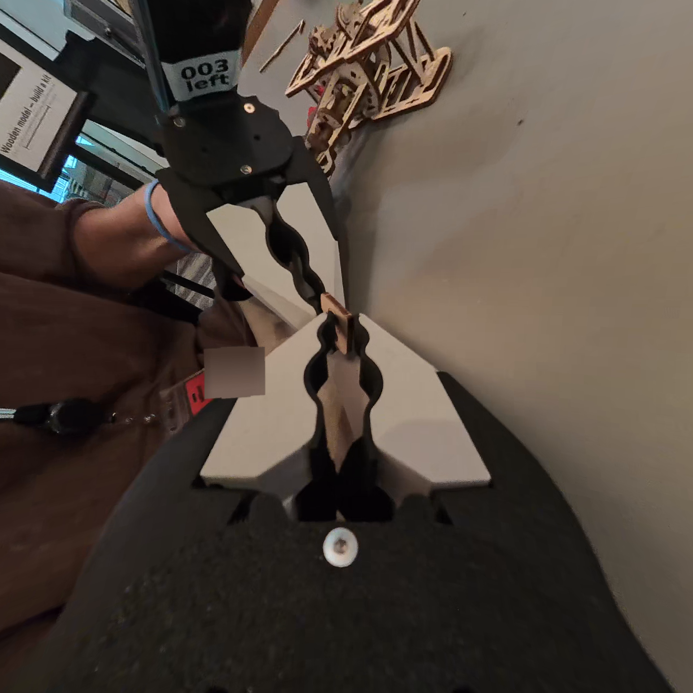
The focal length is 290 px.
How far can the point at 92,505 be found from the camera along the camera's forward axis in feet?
0.663

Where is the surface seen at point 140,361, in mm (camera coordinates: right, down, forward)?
(-218, 16, 308)

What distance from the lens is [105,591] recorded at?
48 millimetres

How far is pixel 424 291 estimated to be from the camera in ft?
0.498

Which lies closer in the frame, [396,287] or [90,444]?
[396,287]

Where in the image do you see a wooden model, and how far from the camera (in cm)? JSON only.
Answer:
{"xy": [371, 75], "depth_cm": 19.7}

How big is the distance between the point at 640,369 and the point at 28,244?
44.5 centimetres

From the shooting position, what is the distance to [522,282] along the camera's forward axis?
120mm

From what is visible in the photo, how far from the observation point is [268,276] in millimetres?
161

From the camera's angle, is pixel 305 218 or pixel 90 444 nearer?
pixel 305 218

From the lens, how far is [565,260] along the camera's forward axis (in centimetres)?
11.2

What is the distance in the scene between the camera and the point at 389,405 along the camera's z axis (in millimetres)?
83

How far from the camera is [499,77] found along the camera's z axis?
0.158 metres

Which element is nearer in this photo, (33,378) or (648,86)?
(648,86)

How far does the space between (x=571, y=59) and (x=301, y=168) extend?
14.0 cm

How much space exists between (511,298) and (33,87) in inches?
33.05

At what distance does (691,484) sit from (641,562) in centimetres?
2.5

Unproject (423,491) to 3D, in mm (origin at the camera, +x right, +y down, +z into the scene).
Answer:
(17, 32, 63)
